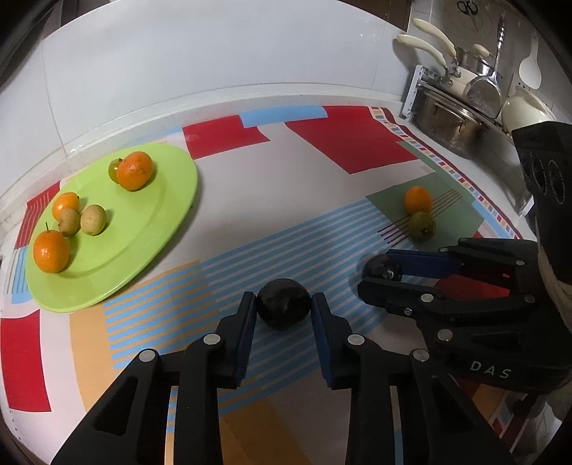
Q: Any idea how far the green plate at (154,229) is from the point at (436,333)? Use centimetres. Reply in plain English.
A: I get 18.6 centimetres.
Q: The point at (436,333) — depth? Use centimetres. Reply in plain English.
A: I'd say 7.1 centimetres.
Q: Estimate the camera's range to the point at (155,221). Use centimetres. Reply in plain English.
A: The depth is 15.3 centimetres.
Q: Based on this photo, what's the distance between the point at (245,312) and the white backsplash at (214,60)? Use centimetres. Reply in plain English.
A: 31.5 centimetres
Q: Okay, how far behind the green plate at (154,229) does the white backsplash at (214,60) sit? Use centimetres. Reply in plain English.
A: Estimated 6.6 centimetres.
